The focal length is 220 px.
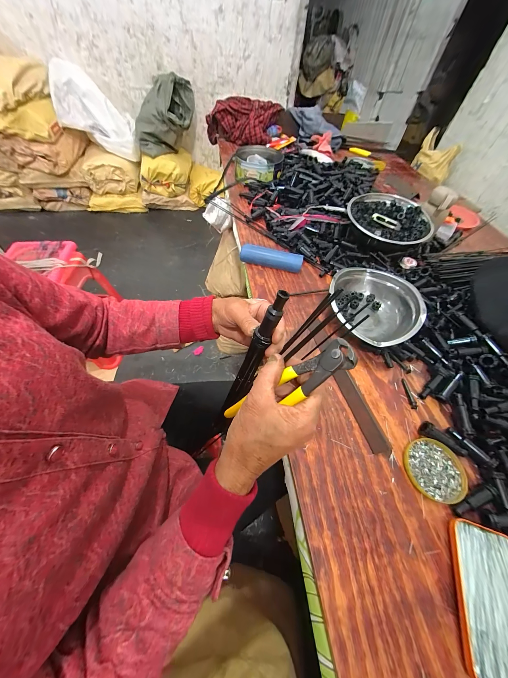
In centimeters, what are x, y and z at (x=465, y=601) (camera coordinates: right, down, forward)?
(24.7, 30.6, 26.2)

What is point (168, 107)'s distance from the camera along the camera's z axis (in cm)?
176.6

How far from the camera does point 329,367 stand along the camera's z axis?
0.212m

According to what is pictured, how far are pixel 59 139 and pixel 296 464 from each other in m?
2.753

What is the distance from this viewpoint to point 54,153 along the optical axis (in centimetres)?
172.3

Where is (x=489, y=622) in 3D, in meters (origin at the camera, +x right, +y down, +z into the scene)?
(0.262, 0.316, 0.249)

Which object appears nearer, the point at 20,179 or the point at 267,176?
the point at 267,176

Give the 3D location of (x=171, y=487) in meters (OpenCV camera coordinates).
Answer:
(-0.147, 0.263, 0.397)

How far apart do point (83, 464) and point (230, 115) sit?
4.803 feet

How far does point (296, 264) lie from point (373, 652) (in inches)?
25.07

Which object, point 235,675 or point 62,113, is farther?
point 62,113

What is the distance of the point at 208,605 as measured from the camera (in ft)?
1.624

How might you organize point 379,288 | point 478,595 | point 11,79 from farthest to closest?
point 11,79 > point 379,288 > point 478,595

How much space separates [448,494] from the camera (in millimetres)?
326

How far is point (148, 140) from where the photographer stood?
1912 mm

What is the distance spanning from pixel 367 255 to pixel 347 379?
0.368 meters

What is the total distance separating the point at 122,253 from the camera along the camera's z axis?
1798 mm

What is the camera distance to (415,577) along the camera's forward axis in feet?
0.919

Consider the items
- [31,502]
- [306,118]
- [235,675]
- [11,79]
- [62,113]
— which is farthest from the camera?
[62,113]

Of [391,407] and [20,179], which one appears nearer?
[391,407]

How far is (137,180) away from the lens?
198.7 centimetres

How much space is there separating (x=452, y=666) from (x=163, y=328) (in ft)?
1.730

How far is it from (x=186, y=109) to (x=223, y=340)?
2028 millimetres
